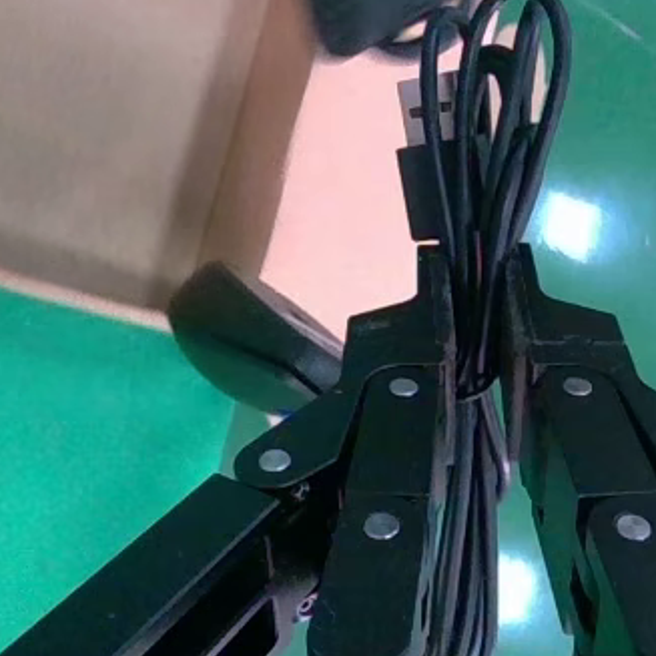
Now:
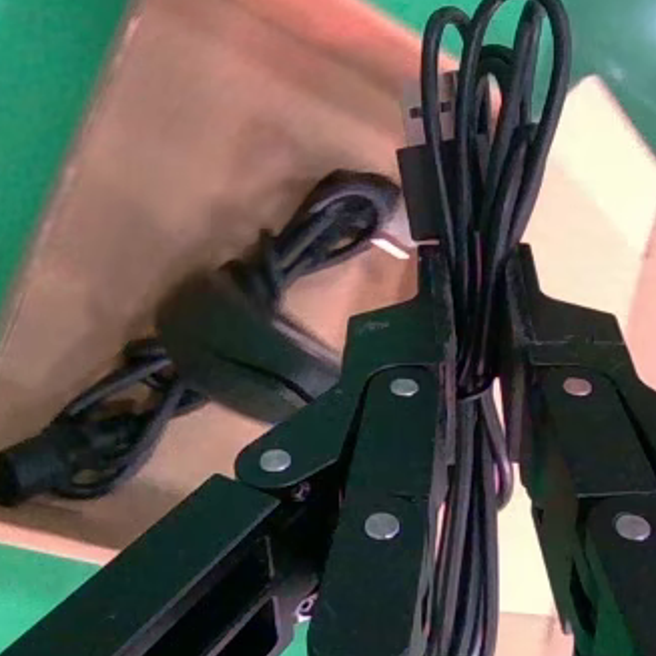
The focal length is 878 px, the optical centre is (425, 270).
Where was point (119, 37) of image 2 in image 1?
out of view
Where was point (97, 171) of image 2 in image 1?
out of view
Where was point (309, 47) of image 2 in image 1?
out of view
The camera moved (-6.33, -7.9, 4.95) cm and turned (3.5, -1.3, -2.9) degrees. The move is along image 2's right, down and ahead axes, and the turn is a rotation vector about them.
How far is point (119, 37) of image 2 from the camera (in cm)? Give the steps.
Same point in image 1: out of view, so can't triangulate
Estimated depth ≈ 33.7 cm
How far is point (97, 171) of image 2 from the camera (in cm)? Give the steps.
Same point in image 1: out of view, so can't triangulate
Estimated depth ≈ 33.7 cm
